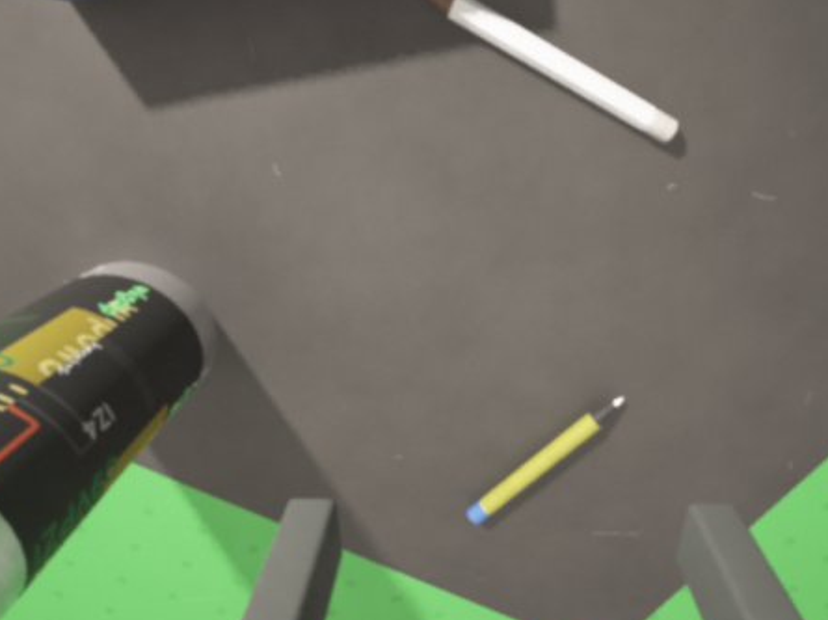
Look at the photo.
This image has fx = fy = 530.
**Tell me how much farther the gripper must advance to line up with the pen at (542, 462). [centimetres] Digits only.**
11.6

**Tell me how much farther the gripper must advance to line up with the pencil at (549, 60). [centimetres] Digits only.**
11.8

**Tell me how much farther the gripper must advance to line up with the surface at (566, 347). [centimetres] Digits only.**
12.5

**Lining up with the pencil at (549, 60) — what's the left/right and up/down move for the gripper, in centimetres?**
right 1.8, then up 9.2

